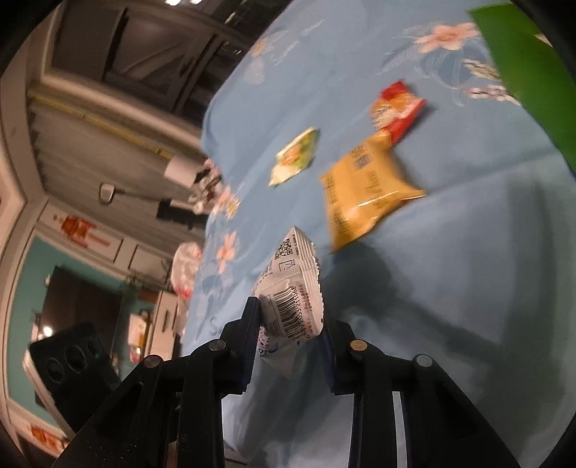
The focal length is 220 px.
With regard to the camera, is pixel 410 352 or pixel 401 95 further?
pixel 401 95

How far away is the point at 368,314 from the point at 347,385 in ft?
0.239

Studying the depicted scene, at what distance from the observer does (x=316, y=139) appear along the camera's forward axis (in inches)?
11.72

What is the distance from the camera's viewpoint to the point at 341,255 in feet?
0.574

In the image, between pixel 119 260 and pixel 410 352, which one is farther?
pixel 119 260

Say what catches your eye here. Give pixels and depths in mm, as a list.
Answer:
- white snack packet [295,299]: 115 mm
- blue floral sheet [468,270]: 88 mm

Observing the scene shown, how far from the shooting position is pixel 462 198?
0.335ft

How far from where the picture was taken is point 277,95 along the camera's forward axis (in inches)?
17.92

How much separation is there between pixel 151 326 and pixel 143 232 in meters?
0.965

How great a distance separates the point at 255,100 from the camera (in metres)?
0.493

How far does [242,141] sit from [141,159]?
1093 millimetres

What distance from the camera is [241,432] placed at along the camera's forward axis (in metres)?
0.167

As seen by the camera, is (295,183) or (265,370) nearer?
(265,370)

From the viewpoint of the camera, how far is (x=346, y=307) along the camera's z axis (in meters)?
0.150

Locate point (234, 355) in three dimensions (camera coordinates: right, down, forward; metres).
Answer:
(-0.020, 0.042, 0.076)

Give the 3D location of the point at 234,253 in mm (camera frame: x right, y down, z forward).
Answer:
(-89, 14, 377)

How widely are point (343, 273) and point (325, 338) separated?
0.083 meters

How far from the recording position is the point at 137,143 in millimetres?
1079
